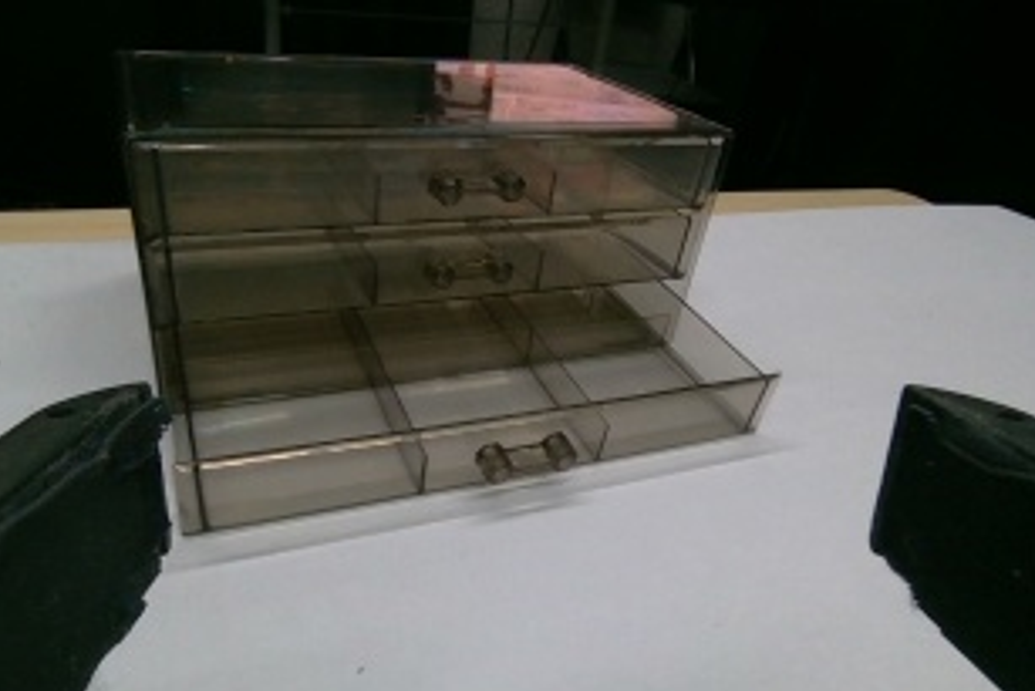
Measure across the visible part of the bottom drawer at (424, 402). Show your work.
Physical size ~ 22.8 cm
Edge pixels: (177, 430), (753, 366)
Size in the image = sqrt((753 - 177)**2 + (430 - 366)**2) = 580 px
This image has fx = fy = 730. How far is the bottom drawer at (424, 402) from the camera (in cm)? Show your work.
Distance = focal length * physical size / size in the image = 730 * 22.8 / 580 = 28.7 cm
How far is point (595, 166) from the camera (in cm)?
28.7
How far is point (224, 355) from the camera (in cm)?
30.2
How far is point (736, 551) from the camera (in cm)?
25.1
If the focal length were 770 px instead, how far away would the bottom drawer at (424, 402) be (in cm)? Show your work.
Distance = focal length * physical size / size in the image = 770 * 22.8 / 580 = 30.3 cm
